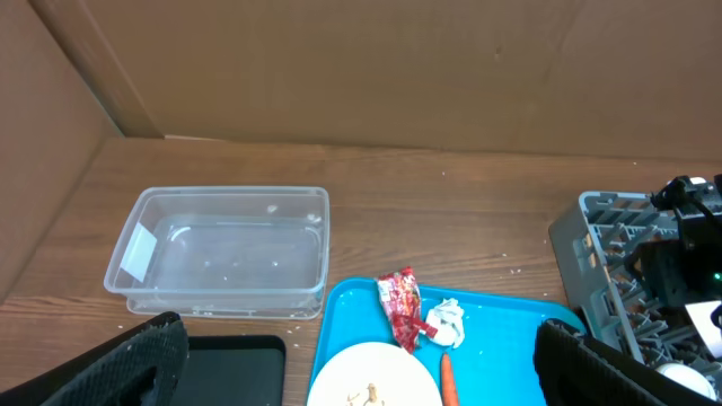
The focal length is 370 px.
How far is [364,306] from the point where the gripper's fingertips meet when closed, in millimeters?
523

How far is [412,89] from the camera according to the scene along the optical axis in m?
0.692

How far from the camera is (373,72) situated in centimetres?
66.8

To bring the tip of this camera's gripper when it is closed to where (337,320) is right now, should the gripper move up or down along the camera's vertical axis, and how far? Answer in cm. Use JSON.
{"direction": "down", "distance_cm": 15.2}

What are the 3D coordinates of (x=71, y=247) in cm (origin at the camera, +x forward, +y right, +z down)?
(66.4, -53.3, 7.9)

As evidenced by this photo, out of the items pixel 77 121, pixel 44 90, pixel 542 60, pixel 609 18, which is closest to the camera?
pixel 609 18

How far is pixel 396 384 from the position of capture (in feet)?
1.718

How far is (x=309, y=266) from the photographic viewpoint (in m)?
0.639

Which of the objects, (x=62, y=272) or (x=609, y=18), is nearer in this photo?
(x=609, y=18)

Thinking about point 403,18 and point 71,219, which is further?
point 71,219

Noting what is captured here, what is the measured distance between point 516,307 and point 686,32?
0.509m

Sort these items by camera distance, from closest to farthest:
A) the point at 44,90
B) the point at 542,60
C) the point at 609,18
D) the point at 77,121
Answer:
the point at 609,18, the point at 542,60, the point at 44,90, the point at 77,121

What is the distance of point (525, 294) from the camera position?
61.9 centimetres

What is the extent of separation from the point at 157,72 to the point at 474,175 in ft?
2.187

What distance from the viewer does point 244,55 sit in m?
0.659

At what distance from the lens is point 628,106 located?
690 mm

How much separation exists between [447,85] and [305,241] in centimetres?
39.0

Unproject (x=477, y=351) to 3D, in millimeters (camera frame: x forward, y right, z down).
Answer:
(561, 177, 226)

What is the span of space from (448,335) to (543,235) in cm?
29.0

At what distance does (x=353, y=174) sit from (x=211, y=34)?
36.4 centimetres

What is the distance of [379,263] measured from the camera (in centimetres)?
65.2

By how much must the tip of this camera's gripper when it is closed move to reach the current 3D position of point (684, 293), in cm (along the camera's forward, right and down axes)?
(28.1, 33.4, 5.9)

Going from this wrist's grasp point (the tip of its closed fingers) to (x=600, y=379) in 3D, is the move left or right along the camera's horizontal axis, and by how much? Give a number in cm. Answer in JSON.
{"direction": "right", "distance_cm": 4.8}

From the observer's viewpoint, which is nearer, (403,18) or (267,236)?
(403,18)

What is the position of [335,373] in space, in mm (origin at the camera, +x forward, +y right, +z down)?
(526, -39, 244)

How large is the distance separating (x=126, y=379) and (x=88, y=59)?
2.792ft

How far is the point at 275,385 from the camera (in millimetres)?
531
